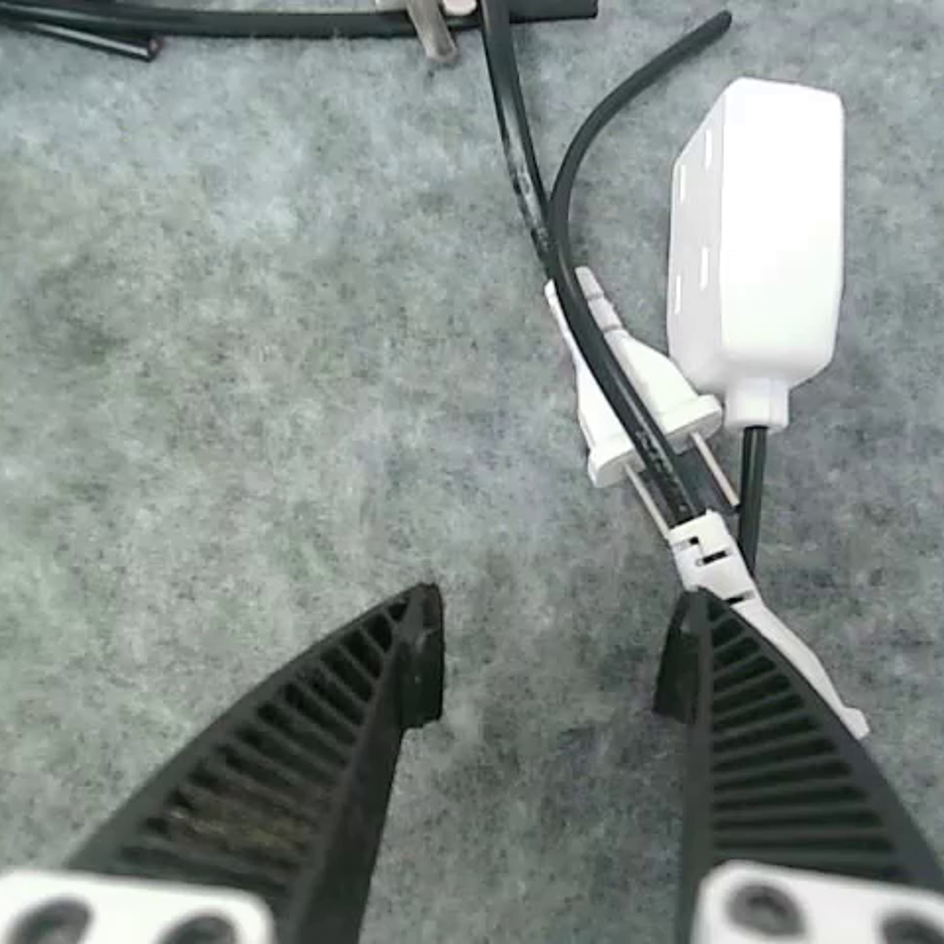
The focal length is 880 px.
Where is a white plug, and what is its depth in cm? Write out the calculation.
Position in the image: (758, 176)
Edges: (748, 426), (764, 80)
Size in pixels = √((764 - 748)² + (426 - 80)²) = 346 px
Real size ≈ 5.4 cm
Depth = focal length × real size / size in pixels = 880 × 5.4 / 346 = 13.7 cm
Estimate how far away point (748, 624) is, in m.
0.12
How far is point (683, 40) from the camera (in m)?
0.17
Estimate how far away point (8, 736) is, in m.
0.13
